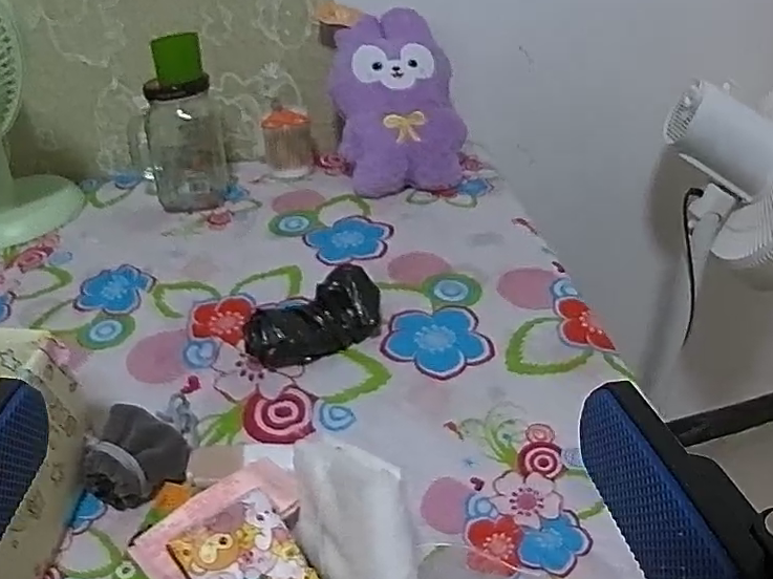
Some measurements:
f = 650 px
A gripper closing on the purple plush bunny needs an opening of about 11.9 cm.
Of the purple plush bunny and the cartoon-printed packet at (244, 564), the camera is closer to the cartoon-printed packet.
